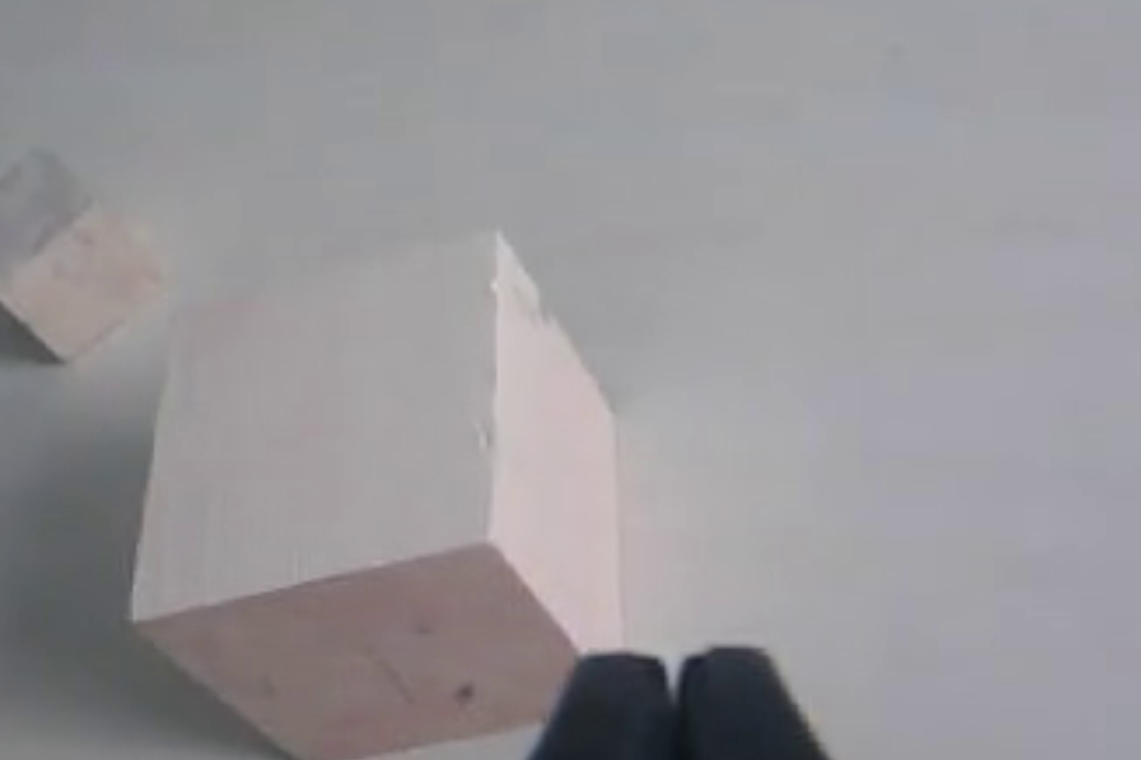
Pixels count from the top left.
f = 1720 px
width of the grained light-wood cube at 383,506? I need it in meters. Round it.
0.11 m, roughly.

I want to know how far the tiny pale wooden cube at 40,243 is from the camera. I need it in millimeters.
Somewhere near 494 mm.

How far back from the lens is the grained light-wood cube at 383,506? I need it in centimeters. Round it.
About 34 cm from the camera.

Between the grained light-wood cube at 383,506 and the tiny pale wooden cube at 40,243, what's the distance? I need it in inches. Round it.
About 8 in, straight-line.

